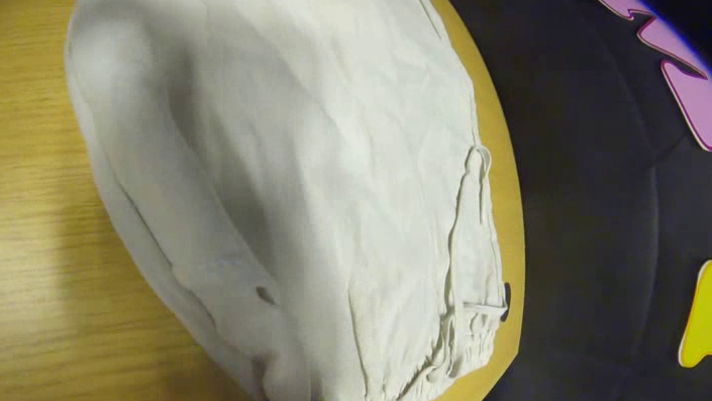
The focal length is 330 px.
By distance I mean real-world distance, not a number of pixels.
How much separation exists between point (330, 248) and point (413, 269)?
0.236 ft

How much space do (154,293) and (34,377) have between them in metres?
0.055

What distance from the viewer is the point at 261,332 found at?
0.101 m

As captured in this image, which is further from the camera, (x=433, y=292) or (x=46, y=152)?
(x=433, y=292)

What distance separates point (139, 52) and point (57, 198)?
67 mm

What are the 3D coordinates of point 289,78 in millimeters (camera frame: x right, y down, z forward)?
(-28, -68, 143)

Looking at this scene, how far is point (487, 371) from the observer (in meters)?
0.337

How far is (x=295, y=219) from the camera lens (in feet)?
0.426

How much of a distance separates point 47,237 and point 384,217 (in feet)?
0.510

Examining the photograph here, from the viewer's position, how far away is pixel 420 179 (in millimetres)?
221

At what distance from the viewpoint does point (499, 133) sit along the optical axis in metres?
0.452

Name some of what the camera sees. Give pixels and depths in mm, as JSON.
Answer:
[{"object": "trousers", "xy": [288, 145], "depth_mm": 134}]

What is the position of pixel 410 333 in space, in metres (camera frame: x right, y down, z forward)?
(0.036, 0.089, 0.180)

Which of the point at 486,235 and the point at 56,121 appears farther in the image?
the point at 486,235

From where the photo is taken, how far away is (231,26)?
123mm

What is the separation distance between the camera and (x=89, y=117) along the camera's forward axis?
0.077 m

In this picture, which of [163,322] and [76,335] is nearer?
[76,335]

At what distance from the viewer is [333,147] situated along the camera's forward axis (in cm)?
15.6
